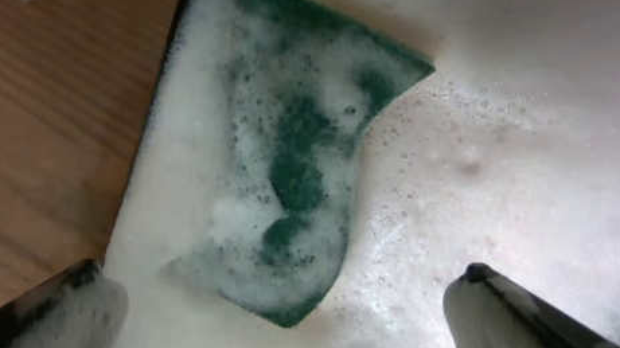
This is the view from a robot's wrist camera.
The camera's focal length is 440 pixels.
Prompt: With 20 cm more along my pointing direction, would I still be short of the foamy sponge located at <322, 70>?
Response: No.

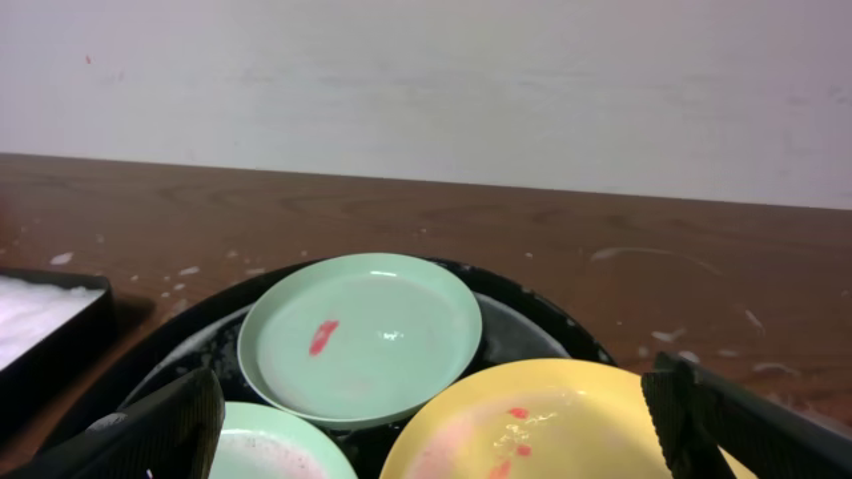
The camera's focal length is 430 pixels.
Prompt: With 7 cm more along my pointing direction, would I still be short of the foamy plate located at <273, 447>?
Response: Yes.

